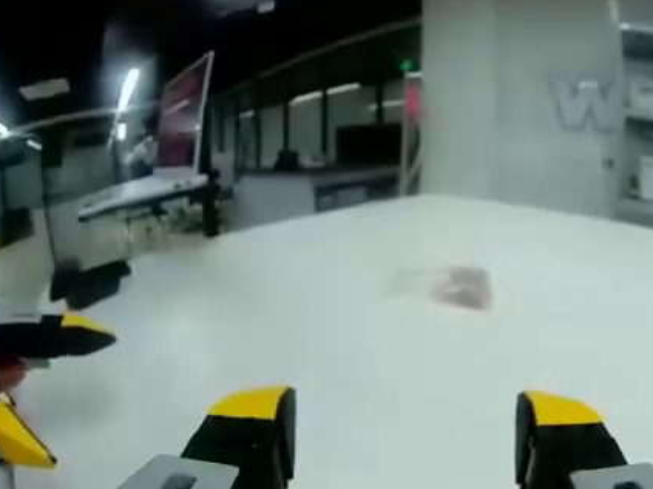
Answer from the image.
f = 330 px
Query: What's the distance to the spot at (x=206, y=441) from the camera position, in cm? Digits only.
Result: 6.9
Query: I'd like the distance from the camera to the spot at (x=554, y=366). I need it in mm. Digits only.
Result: 210
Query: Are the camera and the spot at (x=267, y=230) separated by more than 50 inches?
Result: No
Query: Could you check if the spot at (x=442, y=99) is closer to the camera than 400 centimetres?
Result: Yes
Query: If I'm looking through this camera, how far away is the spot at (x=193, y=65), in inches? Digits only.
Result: 22.8
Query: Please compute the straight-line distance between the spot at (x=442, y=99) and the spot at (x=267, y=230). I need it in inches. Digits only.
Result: 95.0
